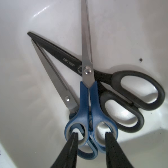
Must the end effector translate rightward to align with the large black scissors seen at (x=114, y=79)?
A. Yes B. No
A
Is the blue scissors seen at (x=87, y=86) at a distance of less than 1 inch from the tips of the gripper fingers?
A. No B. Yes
A
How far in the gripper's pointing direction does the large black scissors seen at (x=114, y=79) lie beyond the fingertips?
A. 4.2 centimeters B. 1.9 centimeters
A
